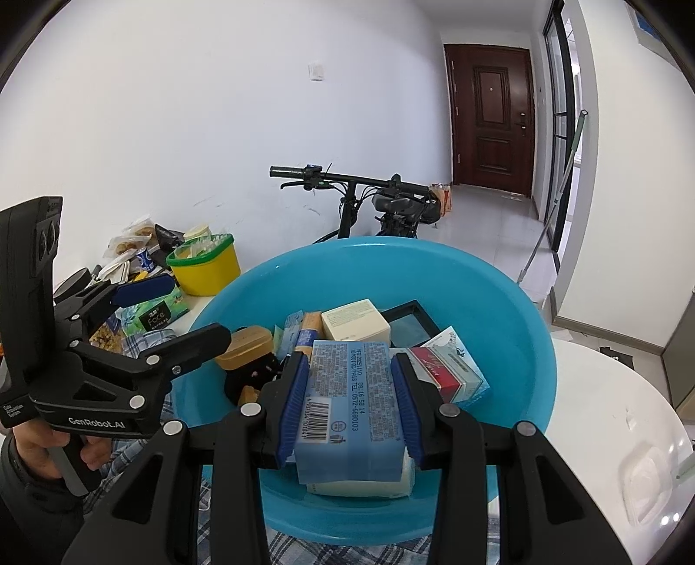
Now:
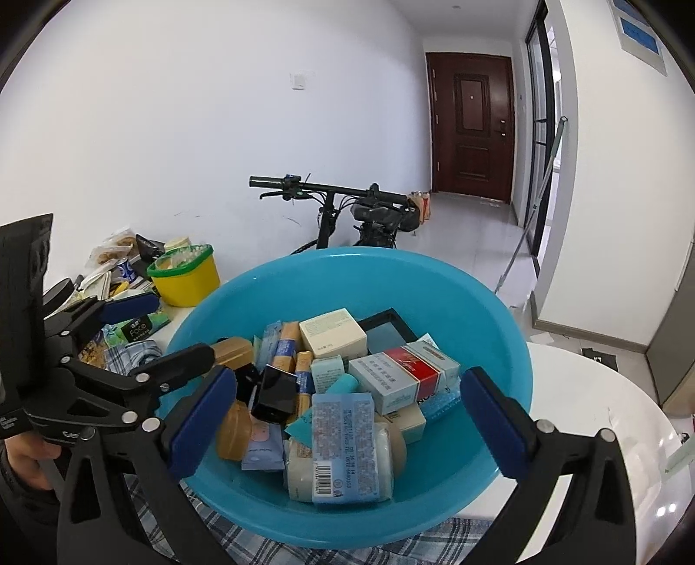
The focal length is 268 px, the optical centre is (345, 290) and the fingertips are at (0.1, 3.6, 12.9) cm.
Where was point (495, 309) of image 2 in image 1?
[520, 303]
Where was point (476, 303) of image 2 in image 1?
[501, 296]
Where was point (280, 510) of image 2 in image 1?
[295, 503]
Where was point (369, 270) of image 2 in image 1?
[392, 260]
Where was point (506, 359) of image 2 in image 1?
[530, 354]
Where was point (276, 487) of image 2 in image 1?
[292, 480]
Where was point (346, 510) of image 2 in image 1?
[363, 504]
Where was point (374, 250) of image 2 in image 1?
[397, 239]
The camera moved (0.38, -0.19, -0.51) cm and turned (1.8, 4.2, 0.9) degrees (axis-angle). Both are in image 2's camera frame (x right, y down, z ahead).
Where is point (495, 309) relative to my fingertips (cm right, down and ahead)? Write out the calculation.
Match in image 1: (520, 303)
Lens distortion: too large to triangulate
Depth ≈ 23.9 cm
Right of the camera ≈ 15.2 cm
Down from the camera ≈ 1.9 cm
Offset = (right, down, depth) - fingertips = (15.2, 1.9, 23.9) - (0.1, 3.6, 12.9) = (15.1, -1.7, 11.0) cm
Would the fingertips close on that exact spot? no
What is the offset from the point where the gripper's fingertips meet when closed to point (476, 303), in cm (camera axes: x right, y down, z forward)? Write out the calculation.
Match in image 1: (501, 296)
Lens distortion: too large to triangulate
Depth ≈ 26.1 cm
Right of the camera ≈ 14.0 cm
Down from the camera ≈ 1.3 cm
Offset = (right, down, depth) - fingertips = (14.0, 1.3, 26.1) - (0.1, 3.6, 12.9) = (13.9, -2.3, 13.2) cm
Would the fingertips close on that exact spot? no
